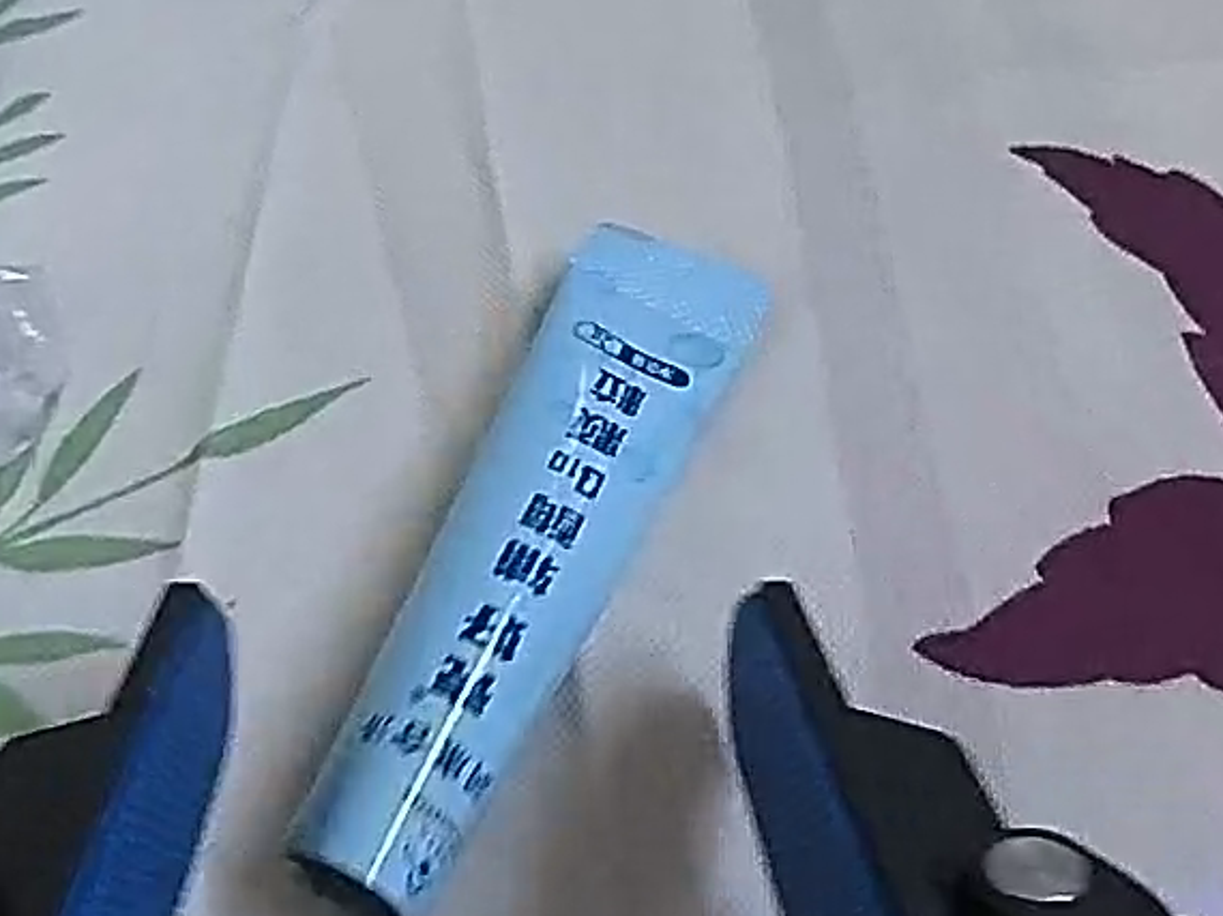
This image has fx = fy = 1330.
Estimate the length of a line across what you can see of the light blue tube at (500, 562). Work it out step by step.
True size ≈ 1.8 cm
Endpoints: (441, 529), (597, 618)
Size in the image = √((597 − 441)² + (618 − 529)²) = 180 px
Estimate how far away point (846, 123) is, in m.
0.185
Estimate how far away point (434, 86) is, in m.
0.196
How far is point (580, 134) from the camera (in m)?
0.187
